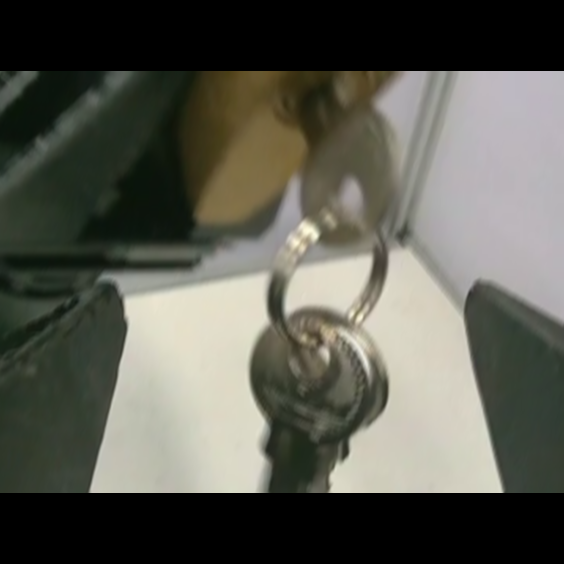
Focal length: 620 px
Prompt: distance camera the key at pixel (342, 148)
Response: Close to 7.8 cm.

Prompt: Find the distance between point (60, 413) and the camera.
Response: 10.7 cm.

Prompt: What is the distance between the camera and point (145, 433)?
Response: 65.7 cm from the camera.

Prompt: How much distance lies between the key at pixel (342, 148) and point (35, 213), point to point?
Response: 7.1 cm or so.

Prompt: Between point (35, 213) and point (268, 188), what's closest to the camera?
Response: Pretty sure it's point (268, 188).

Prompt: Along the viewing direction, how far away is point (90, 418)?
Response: Its depth is about 12.1 cm.

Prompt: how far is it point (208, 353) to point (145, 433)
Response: That's roughly 12.4 cm.

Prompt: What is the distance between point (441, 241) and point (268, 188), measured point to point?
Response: Best guess: 85.0 cm.

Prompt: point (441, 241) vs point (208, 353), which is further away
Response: Probably point (441, 241).

